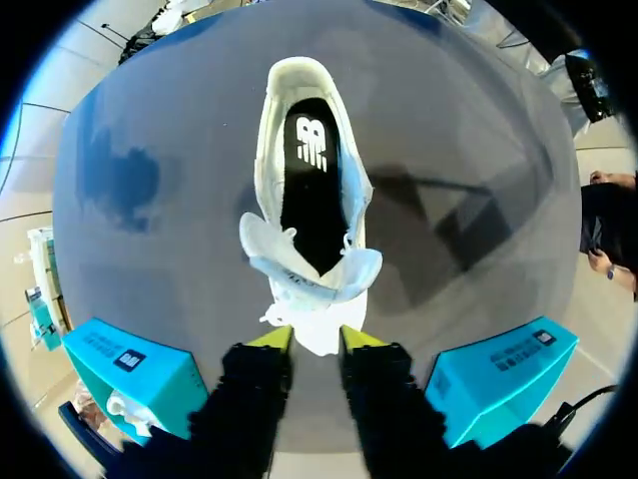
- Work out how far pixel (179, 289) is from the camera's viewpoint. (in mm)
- 256 mm
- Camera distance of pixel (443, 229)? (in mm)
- 242 mm
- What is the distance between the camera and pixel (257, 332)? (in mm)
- 261 mm
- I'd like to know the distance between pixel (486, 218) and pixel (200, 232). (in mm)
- 399 mm
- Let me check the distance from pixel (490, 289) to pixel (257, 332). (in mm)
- 363 mm
